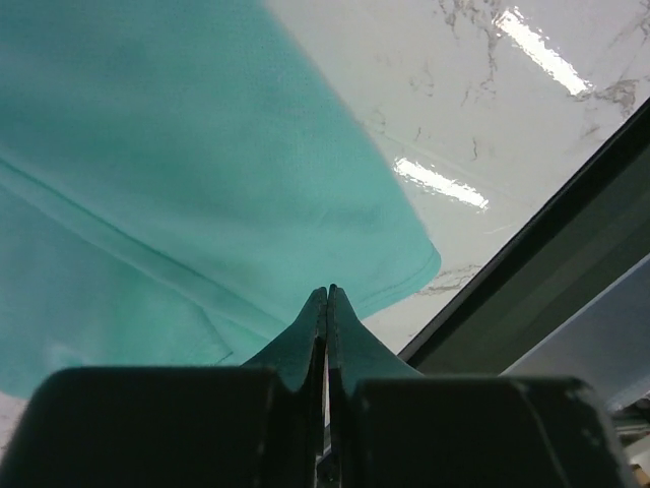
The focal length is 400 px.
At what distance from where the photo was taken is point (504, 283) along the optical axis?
0.949ft

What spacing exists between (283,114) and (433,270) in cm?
12.2

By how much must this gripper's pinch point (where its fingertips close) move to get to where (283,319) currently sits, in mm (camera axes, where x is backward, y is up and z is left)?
(-59, -20, 23)

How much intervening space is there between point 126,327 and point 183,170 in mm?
85

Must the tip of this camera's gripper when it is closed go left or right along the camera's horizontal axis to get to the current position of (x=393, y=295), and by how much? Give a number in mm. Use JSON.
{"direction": "right", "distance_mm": 37}

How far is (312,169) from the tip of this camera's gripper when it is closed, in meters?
0.06

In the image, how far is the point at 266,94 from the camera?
14.7 cm

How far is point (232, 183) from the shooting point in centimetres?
16.2

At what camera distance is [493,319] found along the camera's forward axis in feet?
1.04

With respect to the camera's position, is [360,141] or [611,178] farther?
[611,178]

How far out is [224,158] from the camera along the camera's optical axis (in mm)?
156

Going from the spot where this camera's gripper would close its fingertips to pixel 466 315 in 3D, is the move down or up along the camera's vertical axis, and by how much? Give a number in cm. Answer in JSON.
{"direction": "down", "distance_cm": 3.5}

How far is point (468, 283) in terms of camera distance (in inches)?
11.02

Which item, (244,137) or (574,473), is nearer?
(574,473)

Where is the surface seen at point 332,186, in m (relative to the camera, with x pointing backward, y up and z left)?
(-0.176, 0.026, -0.001)

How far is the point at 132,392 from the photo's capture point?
1.29 inches

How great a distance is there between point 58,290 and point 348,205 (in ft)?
0.43

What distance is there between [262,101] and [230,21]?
1.10 inches

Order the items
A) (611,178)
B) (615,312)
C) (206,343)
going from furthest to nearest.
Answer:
(615,312) → (611,178) → (206,343)

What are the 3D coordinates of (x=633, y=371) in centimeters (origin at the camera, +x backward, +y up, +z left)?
(-52.7, -16.8, -40.5)

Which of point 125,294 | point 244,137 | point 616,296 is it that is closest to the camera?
point 244,137

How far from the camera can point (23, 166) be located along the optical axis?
13.6cm

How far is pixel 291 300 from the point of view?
205mm

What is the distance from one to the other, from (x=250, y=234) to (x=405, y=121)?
85 millimetres

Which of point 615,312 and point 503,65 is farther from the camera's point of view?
point 615,312

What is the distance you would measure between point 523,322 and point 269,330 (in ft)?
0.77

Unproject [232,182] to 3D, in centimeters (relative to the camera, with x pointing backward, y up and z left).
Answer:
(-16.2, 2.6, 4.0)
